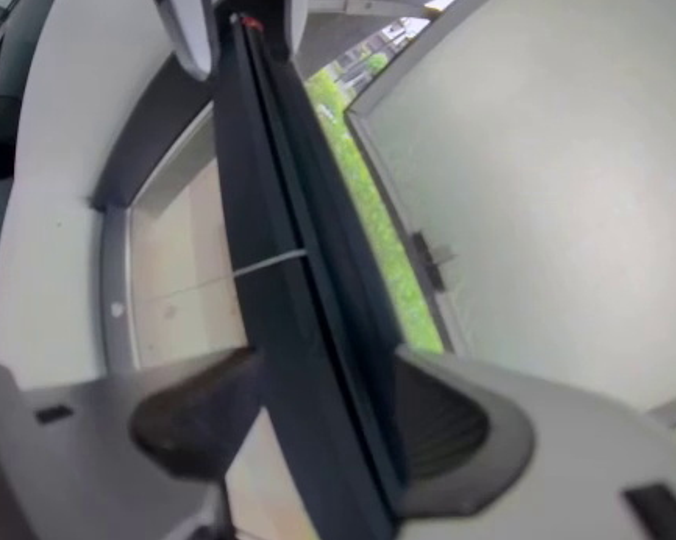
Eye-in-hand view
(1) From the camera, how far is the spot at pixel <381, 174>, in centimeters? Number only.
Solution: 45.5
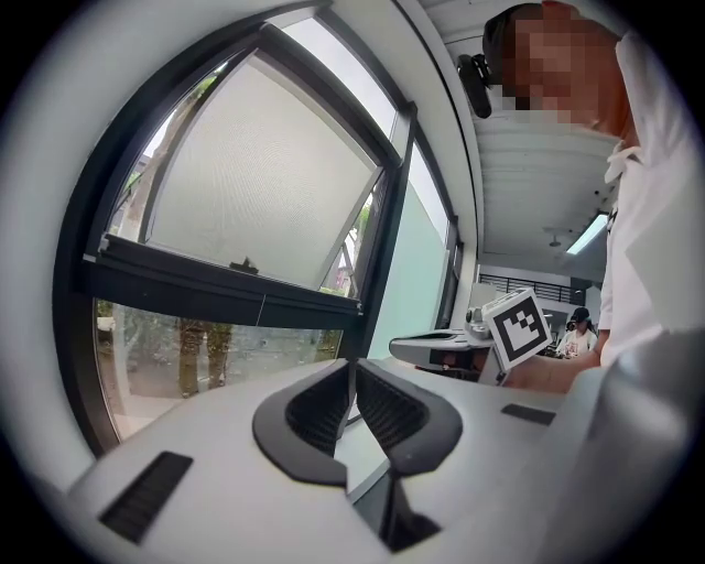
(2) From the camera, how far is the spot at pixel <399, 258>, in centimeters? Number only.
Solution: 110.4
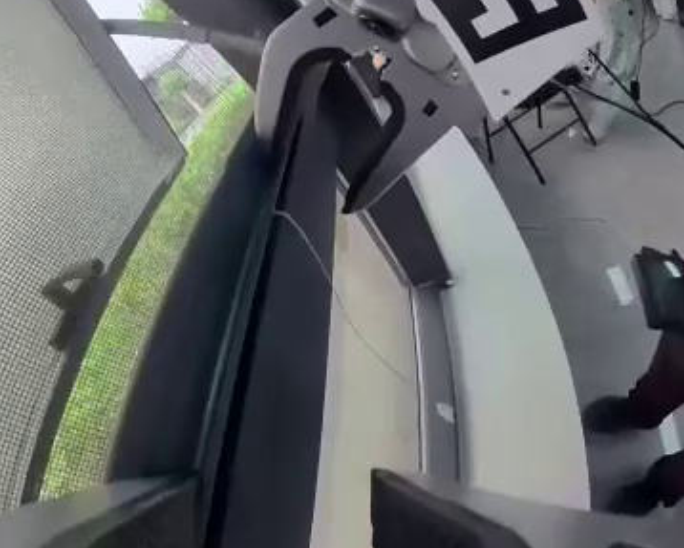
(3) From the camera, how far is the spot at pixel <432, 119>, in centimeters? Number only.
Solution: 16.7
